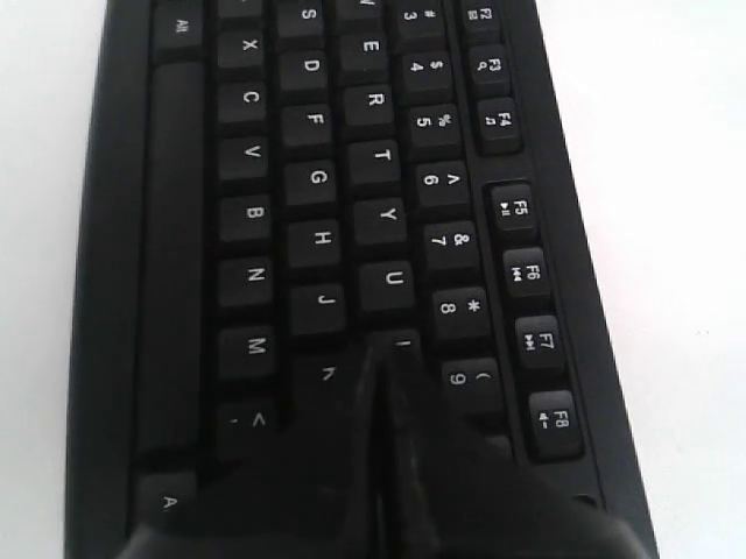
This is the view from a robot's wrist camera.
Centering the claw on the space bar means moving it 2.2 inches left and 0.5 inches up.
